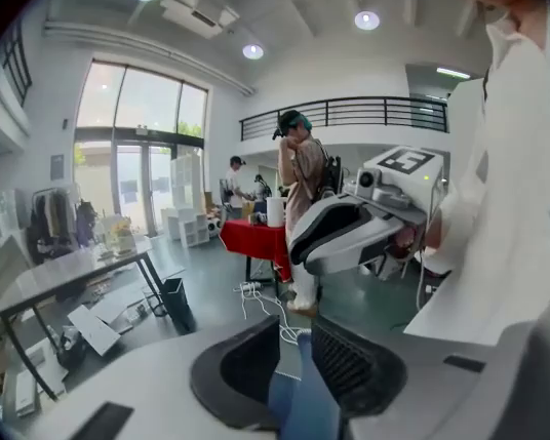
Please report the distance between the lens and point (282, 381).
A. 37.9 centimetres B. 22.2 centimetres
A
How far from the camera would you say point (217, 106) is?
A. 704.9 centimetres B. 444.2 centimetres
B
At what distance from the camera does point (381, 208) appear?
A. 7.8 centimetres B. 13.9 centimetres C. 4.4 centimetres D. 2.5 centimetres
B
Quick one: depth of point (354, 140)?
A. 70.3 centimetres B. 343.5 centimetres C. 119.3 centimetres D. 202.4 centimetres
B
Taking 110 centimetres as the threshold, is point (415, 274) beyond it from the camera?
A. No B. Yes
B
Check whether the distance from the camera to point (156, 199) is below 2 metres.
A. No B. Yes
A
